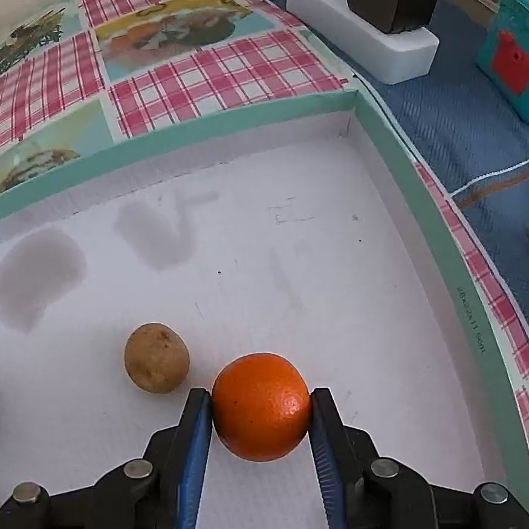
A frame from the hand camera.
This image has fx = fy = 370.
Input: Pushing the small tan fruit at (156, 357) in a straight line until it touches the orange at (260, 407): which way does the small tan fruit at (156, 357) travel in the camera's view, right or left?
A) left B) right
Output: B
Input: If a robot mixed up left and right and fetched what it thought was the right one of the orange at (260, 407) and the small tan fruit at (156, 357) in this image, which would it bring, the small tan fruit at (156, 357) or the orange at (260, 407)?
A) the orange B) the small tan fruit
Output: B
